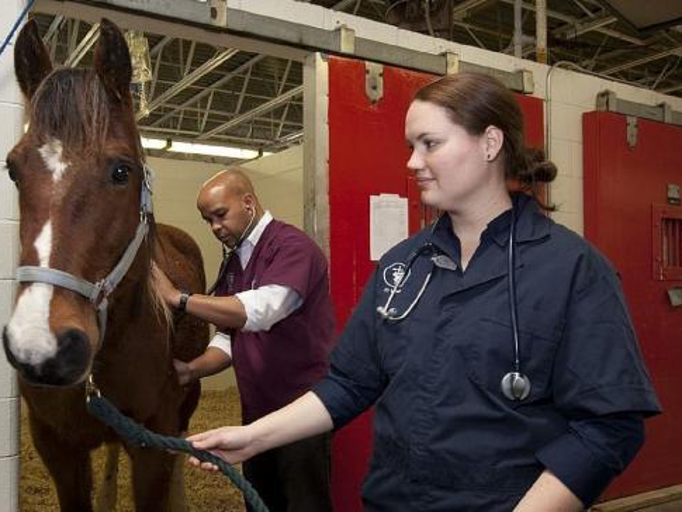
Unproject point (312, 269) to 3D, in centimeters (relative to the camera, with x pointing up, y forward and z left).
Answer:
(-4, 199, 8)

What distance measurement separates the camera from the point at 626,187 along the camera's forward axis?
319cm

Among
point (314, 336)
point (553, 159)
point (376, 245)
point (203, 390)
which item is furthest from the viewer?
point (203, 390)

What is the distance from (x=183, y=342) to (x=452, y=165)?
1815 mm

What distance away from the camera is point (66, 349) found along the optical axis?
108cm

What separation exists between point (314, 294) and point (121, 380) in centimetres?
62

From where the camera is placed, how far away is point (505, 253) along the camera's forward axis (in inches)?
41.6

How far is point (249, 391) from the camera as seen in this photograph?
2010 mm

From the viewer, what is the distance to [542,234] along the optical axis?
105cm

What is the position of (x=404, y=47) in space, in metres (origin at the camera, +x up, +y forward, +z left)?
(0.86, 2.69, -0.26)

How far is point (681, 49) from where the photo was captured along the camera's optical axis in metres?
5.29

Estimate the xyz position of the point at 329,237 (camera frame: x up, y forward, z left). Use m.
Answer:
(0.07, 2.42, 0.04)

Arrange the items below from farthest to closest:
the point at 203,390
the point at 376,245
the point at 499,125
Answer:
the point at 203,390, the point at 376,245, the point at 499,125

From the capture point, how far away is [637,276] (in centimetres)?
320

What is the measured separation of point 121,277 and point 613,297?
0.94 meters

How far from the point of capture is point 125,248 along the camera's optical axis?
4.47 ft

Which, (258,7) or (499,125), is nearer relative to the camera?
(499,125)

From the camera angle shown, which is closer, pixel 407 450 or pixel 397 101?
pixel 407 450

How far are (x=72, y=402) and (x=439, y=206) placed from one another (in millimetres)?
1090

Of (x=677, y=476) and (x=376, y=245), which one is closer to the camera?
(x=376, y=245)

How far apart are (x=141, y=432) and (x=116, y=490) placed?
6.49 feet

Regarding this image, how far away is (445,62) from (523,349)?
79.3 inches

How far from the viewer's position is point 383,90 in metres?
2.55
